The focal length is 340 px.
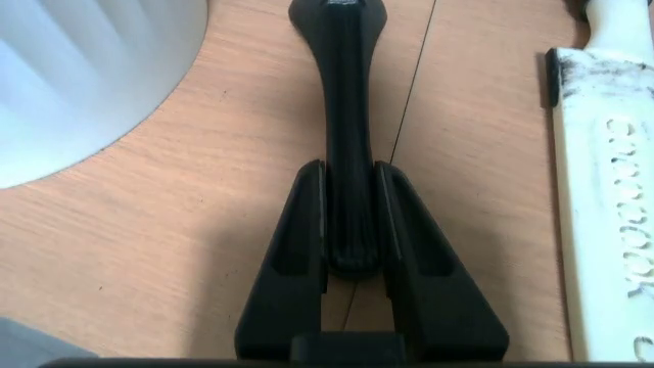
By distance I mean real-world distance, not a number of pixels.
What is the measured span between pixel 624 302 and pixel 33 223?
0.725ft

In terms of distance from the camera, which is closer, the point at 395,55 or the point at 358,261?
the point at 358,261

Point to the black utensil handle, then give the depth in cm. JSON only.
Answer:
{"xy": [343, 92], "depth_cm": 14.3}

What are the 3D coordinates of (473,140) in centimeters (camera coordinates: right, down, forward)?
(6.5, -1.9, 14.7)

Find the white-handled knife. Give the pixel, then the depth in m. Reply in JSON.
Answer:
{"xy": [603, 204], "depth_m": 0.127}

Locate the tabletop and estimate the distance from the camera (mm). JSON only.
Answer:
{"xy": [184, 235], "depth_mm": 131}

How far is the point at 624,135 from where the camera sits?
136 mm

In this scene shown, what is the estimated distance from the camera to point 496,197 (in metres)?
0.138

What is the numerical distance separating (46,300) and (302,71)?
0.139m

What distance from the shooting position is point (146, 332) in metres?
0.119

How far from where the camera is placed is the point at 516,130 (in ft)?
0.487

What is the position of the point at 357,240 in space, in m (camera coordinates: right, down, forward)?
(0.011, 0.019, 0.114)

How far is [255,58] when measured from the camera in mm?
163

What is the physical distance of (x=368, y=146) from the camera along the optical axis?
0.135 meters

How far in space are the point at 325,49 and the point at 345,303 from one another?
0.360 ft

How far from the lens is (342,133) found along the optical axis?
0.441 ft

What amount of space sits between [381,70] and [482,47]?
0.053m

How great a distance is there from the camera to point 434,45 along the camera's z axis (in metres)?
0.166

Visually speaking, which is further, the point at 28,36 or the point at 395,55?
the point at 395,55
